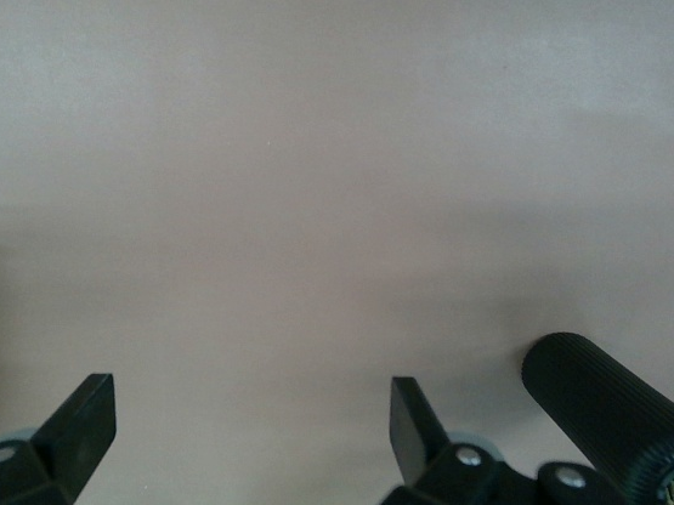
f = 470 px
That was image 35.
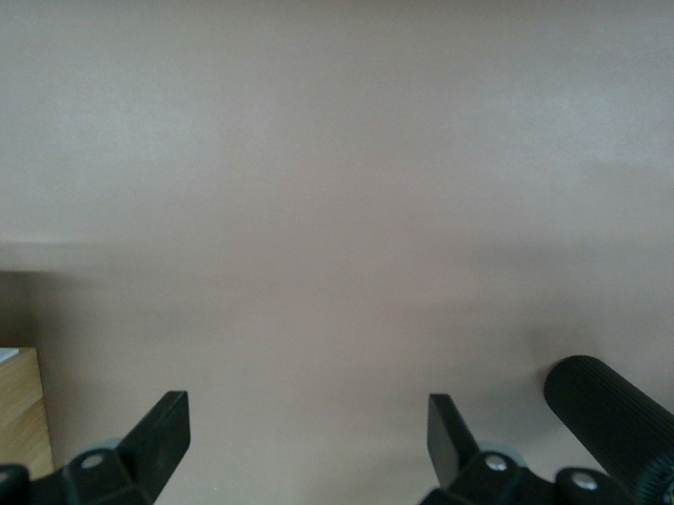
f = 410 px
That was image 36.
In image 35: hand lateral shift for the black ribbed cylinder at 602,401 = right by 31.6 cm
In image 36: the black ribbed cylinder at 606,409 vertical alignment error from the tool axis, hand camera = down by 15.1 cm
